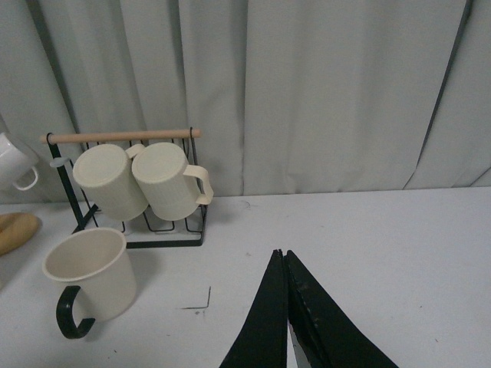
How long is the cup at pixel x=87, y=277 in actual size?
About 115 millimeters
